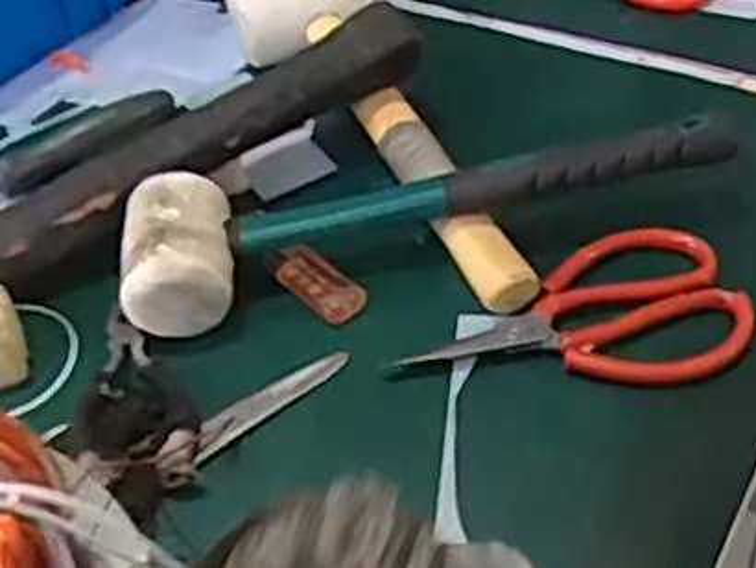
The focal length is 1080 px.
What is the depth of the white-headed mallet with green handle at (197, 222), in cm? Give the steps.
Edge pixels: (126, 218), (737, 153)
Real size ≈ 28.8 cm
Size in pixels = √((737 - 126)² + (218 - 153)²) = 614 px
Depth = focal length · real size / size in pixels = 1080 · 28.8 / 614 = 50.7 cm
